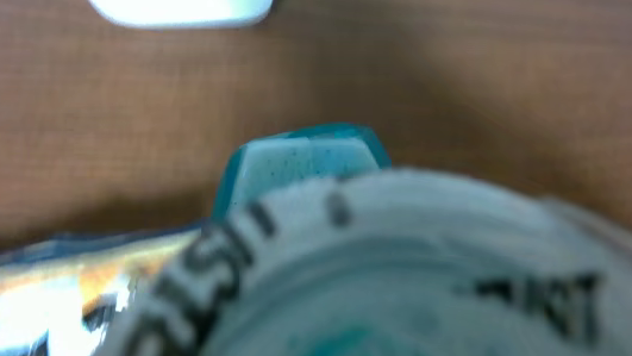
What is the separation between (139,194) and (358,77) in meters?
0.127

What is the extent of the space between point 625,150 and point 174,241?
239 mm

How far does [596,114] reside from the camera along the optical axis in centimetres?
21.8

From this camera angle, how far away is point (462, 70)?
21.5cm

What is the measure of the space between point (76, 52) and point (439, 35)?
19.7 cm

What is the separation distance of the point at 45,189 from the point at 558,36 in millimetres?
291

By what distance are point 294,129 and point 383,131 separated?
0.047 meters

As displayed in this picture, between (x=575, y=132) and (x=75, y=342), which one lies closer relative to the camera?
(x=75, y=342)

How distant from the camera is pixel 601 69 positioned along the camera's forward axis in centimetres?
22.4

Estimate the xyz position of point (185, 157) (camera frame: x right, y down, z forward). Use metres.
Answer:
(-0.065, -0.010, 0.190)

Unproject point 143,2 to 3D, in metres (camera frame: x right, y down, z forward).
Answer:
(-0.084, -0.085, 0.182)

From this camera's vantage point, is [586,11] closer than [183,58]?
No

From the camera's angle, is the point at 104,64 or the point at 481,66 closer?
the point at 104,64

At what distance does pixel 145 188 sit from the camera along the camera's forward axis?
7.30 inches

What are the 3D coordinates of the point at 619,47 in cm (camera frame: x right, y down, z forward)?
(18.2, -7.9, 22.9)

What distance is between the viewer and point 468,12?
223mm

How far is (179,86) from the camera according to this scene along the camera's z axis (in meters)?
0.197

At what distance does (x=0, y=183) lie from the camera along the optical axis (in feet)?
0.589

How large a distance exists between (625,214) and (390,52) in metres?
0.153

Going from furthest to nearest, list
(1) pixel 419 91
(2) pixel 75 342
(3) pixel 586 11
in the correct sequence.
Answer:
(3) pixel 586 11, (1) pixel 419 91, (2) pixel 75 342

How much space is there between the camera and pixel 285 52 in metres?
0.207

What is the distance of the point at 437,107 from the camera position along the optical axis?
209mm

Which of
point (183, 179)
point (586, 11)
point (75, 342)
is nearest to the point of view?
point (75, 342)
